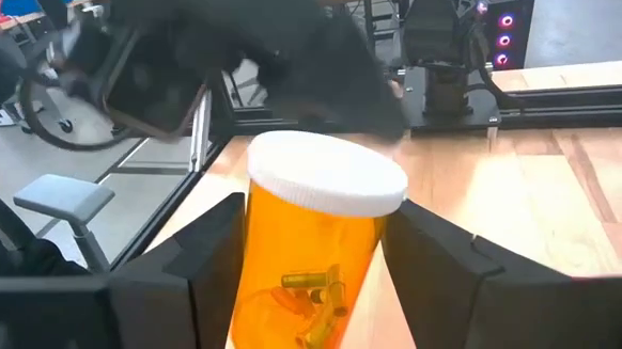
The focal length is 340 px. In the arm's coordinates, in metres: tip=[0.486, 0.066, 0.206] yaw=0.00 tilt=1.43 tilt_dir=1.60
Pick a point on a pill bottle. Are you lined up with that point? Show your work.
Pill bottle: pixel (315, 244)
Spot straight below the gripper: (314, 213)
Offset right in the image ≈ -0.001 m
Offset up in the image ≈ -0.022 m
Image right, in the arm's axes = (cos(yaw), sin(yaw)) = (cos(0.00), sin(0.00)) = (1.000, 0.000)
Image up, in the arm's axes = (-sin(yaw), cos(yaw)) = (0.000, 1.000)
Move = offset right × image right + offset up × image up = -0.001 × (1.000, 0.000) + (-0.022) × (0.000, 1.000) = (-0.001, -0.022) m
Target = tip + move = (0.486, 0.066) + (-0.001, -0.022) = (0.485, 0.044) m
Length of the move = √((-0.001)² + (-0.022)²) = 0.022 m
Lined up (within 0.02 m)? 0.022 ≥ 0.02, so no
